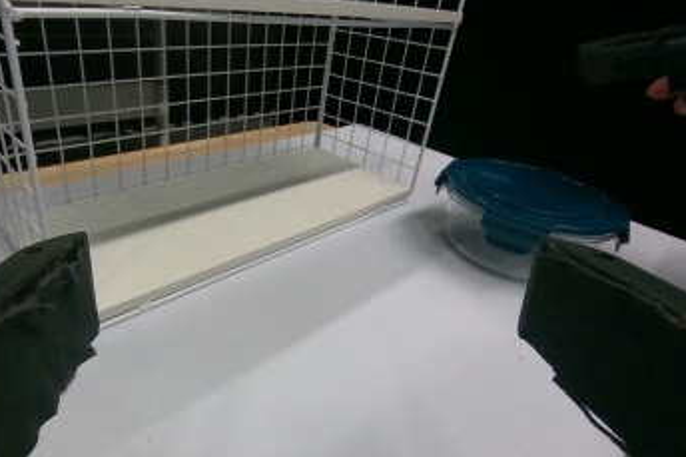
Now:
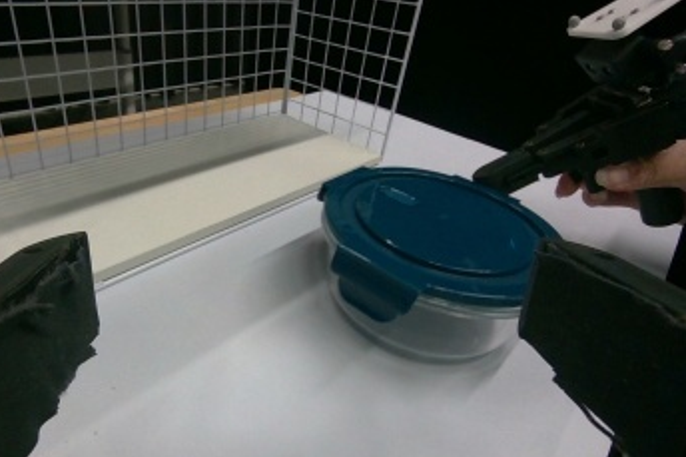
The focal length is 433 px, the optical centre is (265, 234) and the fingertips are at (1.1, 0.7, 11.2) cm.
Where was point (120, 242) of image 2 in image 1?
[165, 266]
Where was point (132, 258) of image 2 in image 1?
[177, 281]
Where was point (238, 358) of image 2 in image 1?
[281, 374]
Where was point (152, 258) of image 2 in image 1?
[195, 282]
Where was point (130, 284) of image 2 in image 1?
[176, 305]
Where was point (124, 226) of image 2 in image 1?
[169, 252]
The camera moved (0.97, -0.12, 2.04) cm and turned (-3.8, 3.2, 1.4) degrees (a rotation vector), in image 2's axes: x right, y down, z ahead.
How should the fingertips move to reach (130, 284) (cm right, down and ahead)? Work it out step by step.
Match in image 1: (176, 305)
Lens distortion: small
Corrected for the turn = (176, 305) rotated by (3.8, -3.2, -1.4) degrees = (153, 279)
Disparity in x = 153 - 130 = 23 px
Pixels from centre = 153 - 265 = -112 px
Depth = (focal length × move right - pixels from centre × move ahead) / disparity = (433 × 0.97 - (-112) × 2.04) / 23 = (420.01 - (-228.48)) / 23 = 648.49 / 23 = 28.2 cm
Right of the camera = (x - centre x) × depth / focal length = (130 - 265) × 28.2 / 433 = -8.8 cm
Down from the camera = (y - centre y) × depth / focal length = (284 - 234) × 28.2 / 433 = 3.3 cm
Offset = (right, down, depth) - fingertips = (-8.8, 3.3, 28.2) - (1.1, 0.7, 11.2) = (-9.9, 2.6, 17.0) cm
Between the fingers? no
